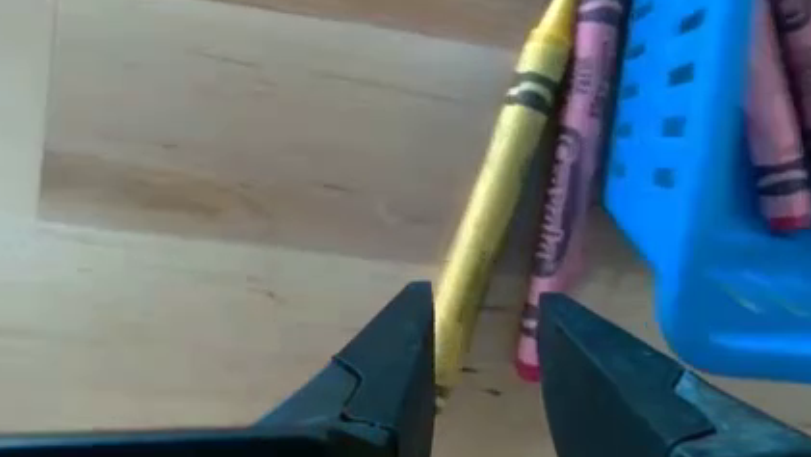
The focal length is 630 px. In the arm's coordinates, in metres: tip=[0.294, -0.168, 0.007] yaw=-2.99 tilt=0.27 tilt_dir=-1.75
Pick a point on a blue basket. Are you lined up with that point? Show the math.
Blue basket: pixel (684, 147)
Spot straight below the gripper: (491, 290)
Gap right in the image ≈ 0.016 m
Gap up in the image ≈ 0.029 m
Image right, in the arm's axes = (cos(yaw), sin(yaw)) = (cos(-2.99), sin(-2.99)) = (-0.989, -0.151)
Image up, in the arm's axes = (-sin(yaw), cos(yaw)) = (0.151, -0.989)
Move = gap right × image right + gap up × image up = 0.016 × (-0.989, -0.151) + 0.029 × (0.151, -0.989) = (-0.011, -0.031) m
Target = tip + move = (0.294, -0.168) + (-0.011, -0.031) = (0.283, -0.199) m
Length of the move = √((-0.011)² + (-0.031)²) = 0.033 m
Lined up (within 0.02 m)? 0.033 ≥ 0.02, so no
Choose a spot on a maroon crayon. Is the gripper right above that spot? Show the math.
Maroon crayon: pixel (565, 168)
Spot straight below the gripper: (491, 290)
Gap right in the image ≈ 0.014 m
Gap up in the image ≈ 0.024 m
Image right, in the arm's axes = (cos(yaw), sin(yaw)) = (cos(-2.99), sin(-2.99)) = (-0.989, -0.151)
Image up, in the arm's axes = (-sin(yaw), cos(yaw)) = (0.151, -0.989)
Move = gap right × image right + gap up × image up = 0.014 × (-0.989, -0.151) + 0.024 × (0.151, -0.989) = (-0.010, -0.026) m
Target = tip + move = (0.294, -0.168) + (-0.010, -0.026) = (0.284, -0.194) m
Length of the move = √((-0.010)² + (-0.026)²) = 0.028 m
Lined up (within 0.02 m)? 0.028 ≥ 0.02, so no
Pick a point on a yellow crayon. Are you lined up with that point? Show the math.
Yellow crayon: pixel (494, 197)
Spot straight below the gripper: (491, 290)
Gap right in the image ≈ 0.000 m
Gap up in the image ≈ 0.018 m
Image right, in the arm's axes = (cos(yaw), sin(yaw)) = (cos(-2.99), sin(-2.99)) = (-0.989, -0.151)
Image up, in the arm's axes = (-sin(yaw), cos(yaw)) = (0.151, -0.989)
Move = gap right × image right + gap up × image up = 0.000 × (-0.989, -0.151) + 0.018 × (0.151, -0.989) = (0.003, -0.018) m
Target = tip + move = (0.294, -0.168) + (0.003, -0.018) = (0.297, -0.186) m
Length of the move = √(0.003² + (-0.018)²) = 0.018 m
Lined up (within 0.02 m)? 0.018 < 0.02, so yes
